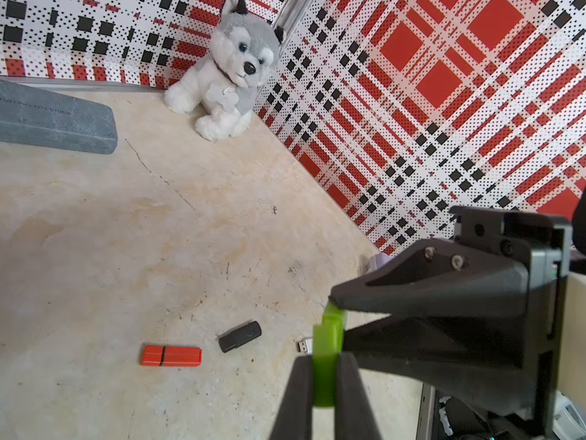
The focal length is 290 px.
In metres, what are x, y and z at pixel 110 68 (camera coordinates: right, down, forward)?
(-0.318, -0.251, 0.543)

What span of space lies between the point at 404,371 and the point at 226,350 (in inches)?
10.80

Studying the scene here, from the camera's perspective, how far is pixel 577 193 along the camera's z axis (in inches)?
21.34

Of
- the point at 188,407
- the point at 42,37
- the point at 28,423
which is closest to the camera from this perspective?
the point at 28,423

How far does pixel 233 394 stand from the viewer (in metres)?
0.34

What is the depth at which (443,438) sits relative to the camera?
0.46 m

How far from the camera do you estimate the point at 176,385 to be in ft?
1.04

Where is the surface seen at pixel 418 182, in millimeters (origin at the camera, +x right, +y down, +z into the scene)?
(310, -86, 692)

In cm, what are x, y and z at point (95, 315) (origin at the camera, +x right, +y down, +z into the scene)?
(-19.1, 8.7, 31.5)

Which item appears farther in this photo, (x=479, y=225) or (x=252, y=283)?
(x=252, y=283)

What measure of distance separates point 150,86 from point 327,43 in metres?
0.41

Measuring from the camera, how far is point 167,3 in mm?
515

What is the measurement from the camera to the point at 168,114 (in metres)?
0.56

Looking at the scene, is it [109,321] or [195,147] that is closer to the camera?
[109,321]

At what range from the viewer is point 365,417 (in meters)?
0.07

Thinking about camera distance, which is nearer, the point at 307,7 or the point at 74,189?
the point at 74,189

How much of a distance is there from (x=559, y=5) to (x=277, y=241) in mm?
652

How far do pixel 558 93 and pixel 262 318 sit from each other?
0.66 m

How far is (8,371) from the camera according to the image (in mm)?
263

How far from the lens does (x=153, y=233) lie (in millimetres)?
401

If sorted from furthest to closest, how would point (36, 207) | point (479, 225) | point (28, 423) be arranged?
point (36, 207), point (28, 423), point (479, 225)

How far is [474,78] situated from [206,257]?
24.13 inches

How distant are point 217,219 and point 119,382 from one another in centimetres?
23.3
